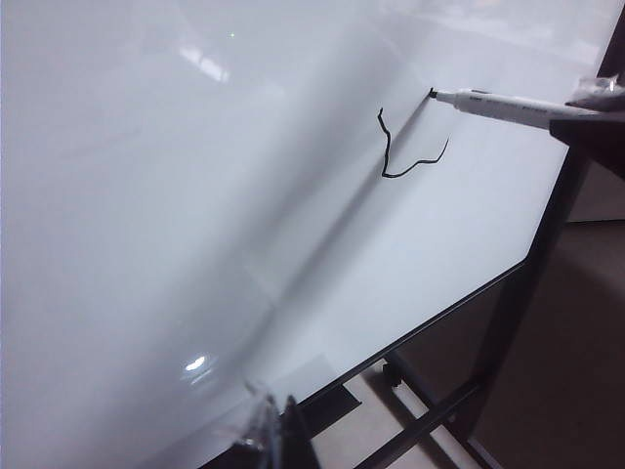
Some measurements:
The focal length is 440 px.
Tell me how far into the scene the spot at pixel (372, 345) sits, measured from the camera. I need it in cm. Round it.
Answer: 49 cm
Does the camera see the spot at pixel (500, 419) at a greater distance than the spot at pixel (248, 184)?
Answer: Yes
For the spot at pixel (411, 298) and the spot at pixel (113, 16), whose distance to the camera is larger?
Answer: The spot at pixel (411, 298)
